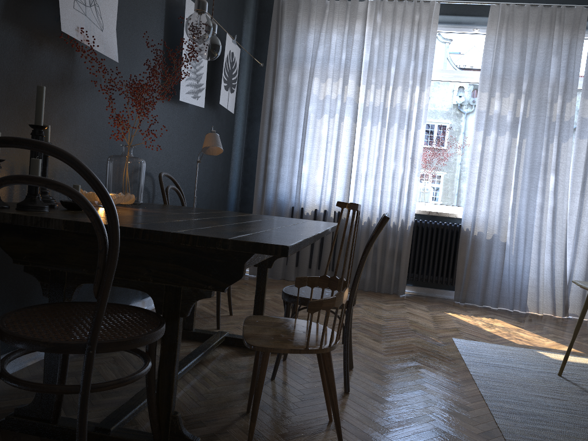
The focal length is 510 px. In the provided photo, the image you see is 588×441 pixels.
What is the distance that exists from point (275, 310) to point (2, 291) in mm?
2009

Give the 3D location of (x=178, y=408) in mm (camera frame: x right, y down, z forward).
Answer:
(-443, 688, 1948)

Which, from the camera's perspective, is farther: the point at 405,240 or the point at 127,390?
the point at 405,240

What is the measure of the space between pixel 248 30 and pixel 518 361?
3.83 metres

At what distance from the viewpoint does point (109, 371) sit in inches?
88.4

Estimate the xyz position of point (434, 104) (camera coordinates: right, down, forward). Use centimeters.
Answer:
(142, -125, 516)

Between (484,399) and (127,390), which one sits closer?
(127,390)

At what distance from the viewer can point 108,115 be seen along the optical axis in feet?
8.87

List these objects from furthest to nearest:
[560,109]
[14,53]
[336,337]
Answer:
[560,109]
[14,53]
[336,337]

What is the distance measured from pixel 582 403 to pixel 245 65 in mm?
4029

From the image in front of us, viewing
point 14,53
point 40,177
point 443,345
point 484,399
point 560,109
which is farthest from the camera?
point 560,109

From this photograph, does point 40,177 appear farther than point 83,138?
No

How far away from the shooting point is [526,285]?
4.65 meters

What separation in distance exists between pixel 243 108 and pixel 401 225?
6.41 feet

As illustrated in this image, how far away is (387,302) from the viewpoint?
450 centimetres

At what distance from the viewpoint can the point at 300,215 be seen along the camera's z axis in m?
5.08

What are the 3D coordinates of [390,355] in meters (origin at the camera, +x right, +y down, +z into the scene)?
(0.55, 0.73, 2.91)

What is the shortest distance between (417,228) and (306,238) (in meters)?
3.63

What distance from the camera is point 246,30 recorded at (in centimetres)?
494

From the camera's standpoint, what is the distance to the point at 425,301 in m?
4.74

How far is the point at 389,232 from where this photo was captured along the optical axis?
487 cm

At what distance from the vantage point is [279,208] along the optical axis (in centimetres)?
512

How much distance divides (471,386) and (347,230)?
2.59 meters
